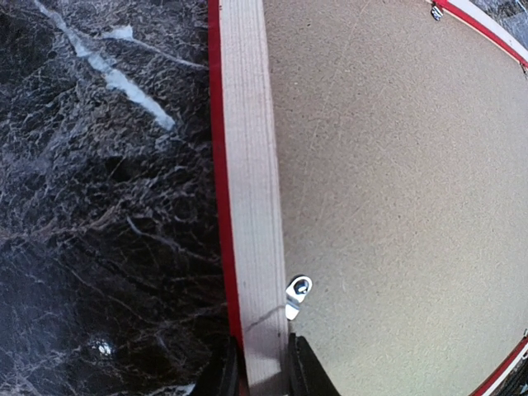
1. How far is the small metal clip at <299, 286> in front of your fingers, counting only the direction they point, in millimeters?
To be level with the small metal clip at <299, 286>, the gripper must still advance 21 millimeters.
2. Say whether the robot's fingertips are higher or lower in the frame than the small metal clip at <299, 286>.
The robot's fingertips are lower in the frame.
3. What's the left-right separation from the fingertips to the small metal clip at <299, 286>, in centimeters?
The left-right offset of the small metal clip at <299, 286> with respect to the end effector is 1.4 centimeters right.
